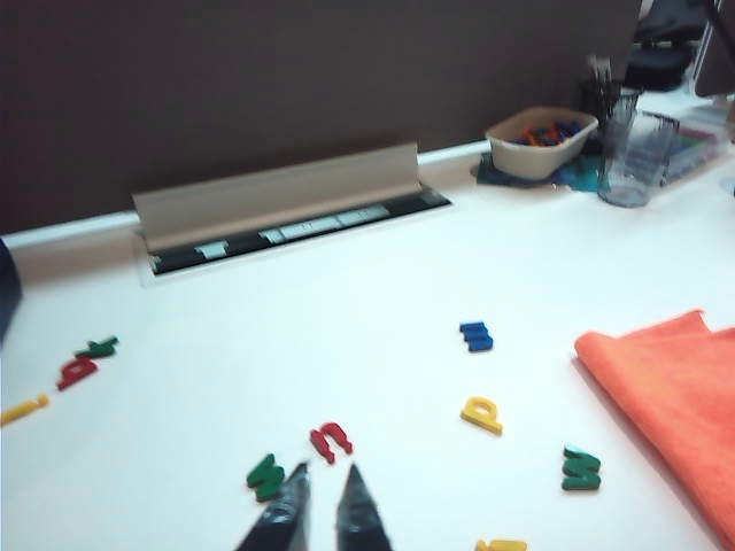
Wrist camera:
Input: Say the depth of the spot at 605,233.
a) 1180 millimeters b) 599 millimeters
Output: b
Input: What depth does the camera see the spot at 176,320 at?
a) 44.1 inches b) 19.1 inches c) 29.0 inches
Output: b
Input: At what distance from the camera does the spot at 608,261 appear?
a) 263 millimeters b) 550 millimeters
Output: b
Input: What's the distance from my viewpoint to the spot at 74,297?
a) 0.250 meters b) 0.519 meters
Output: b
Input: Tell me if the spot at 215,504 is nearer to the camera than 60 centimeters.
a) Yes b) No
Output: a
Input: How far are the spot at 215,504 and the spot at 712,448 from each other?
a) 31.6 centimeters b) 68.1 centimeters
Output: a
